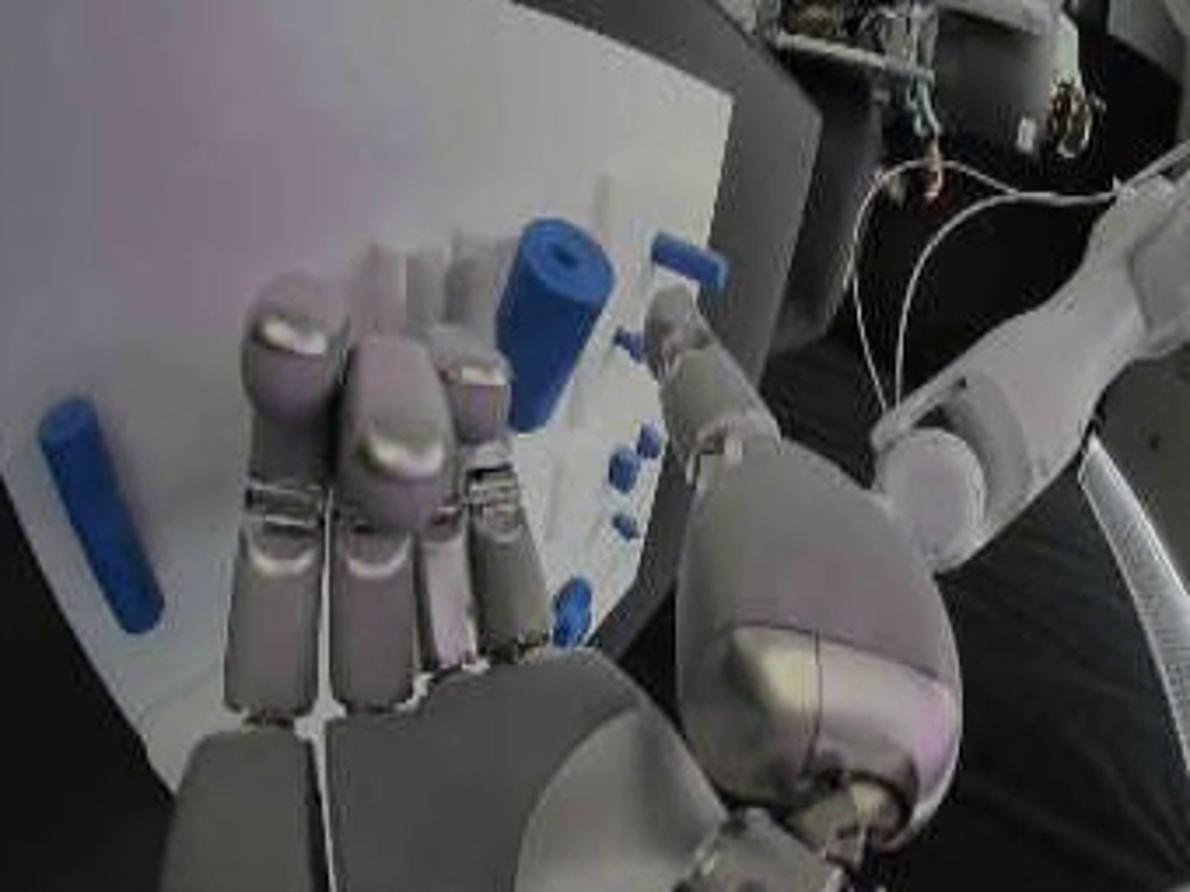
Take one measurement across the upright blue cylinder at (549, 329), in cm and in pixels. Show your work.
Physical size ≈ 3.2 cm
Edge pixels: (502, 306), (587, 348)
Size in the image = √((587 - 502)² + (348 - 306)²) = 95 px
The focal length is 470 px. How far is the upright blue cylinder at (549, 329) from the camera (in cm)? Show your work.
Depth = focal length · physical size / size in the image = 470 · 3.2 / 95 = 15.8 cm
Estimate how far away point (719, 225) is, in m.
0.357
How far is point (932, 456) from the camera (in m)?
0.270
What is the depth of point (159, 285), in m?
0.087
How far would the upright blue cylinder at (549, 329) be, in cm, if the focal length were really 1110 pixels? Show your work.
Depth = focal length · physical size / size in the image = 1110 · 3.2 / 95 = 37.4 cm
